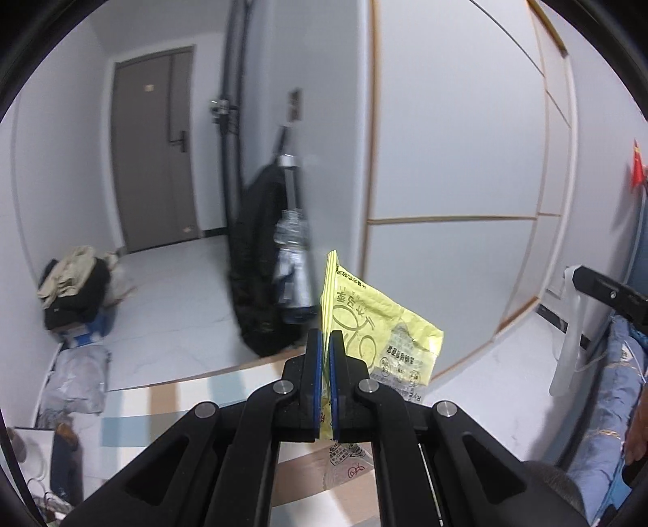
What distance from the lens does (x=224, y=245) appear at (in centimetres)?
208.6

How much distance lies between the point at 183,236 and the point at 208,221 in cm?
30.6

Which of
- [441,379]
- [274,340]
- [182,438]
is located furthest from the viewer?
[441,379]

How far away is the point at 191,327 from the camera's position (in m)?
1.124

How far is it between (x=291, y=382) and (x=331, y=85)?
39.2cm

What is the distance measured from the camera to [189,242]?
7.119 feet

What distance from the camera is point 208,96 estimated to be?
5.471 feet

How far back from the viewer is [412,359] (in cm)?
17.4

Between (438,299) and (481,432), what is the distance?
0.526 metres

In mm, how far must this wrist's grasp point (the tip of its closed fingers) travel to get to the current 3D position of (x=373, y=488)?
271

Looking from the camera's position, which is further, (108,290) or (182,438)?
(108,290)

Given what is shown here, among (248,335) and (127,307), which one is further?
(127,307)

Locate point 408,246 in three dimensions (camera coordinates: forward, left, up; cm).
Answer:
(40.7, -14.4, 5.2)

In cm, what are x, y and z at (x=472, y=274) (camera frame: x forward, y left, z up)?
(55.4, -38.0, 0.6)

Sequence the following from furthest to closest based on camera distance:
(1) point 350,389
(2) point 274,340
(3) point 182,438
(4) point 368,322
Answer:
(2) point 274,340, (4) point 368,322, (1) point 350,389, (3) point 182,438

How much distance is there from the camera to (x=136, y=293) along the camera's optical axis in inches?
53.15

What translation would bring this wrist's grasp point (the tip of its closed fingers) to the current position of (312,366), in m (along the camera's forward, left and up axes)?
(-0.043, 0.004, 0.002)

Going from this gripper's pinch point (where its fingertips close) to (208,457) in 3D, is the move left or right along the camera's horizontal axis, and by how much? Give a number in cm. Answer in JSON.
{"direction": "left", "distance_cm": 3.1}

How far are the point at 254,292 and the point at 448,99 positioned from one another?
53.6 centimetres

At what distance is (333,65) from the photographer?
0.276 metres

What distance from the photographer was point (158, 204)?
193.9 centimetres

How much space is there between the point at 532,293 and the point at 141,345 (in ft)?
6.971

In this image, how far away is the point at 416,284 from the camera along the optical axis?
0.464 metres

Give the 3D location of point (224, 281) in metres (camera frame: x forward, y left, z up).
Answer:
(1.532, 0.639, -0.029)

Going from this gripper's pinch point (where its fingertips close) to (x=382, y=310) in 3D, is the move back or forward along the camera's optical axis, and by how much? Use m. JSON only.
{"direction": "forward", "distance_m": 0.030}

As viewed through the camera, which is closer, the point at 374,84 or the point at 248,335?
the point at 374,84

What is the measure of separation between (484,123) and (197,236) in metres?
2.466
